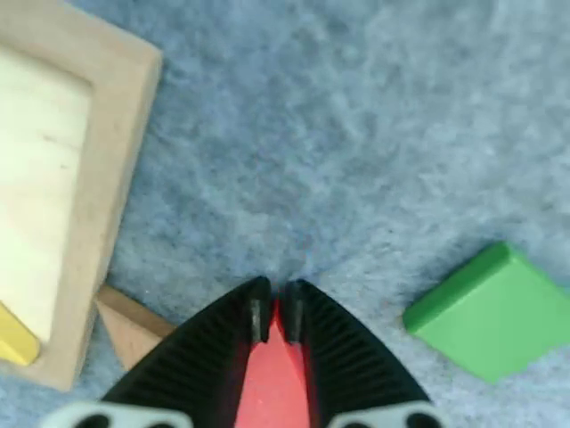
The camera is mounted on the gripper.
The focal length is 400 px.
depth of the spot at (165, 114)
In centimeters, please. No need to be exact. 9
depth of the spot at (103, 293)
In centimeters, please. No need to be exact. 12
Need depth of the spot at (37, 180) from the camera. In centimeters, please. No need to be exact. 10
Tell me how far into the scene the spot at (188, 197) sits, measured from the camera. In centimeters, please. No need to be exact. 10
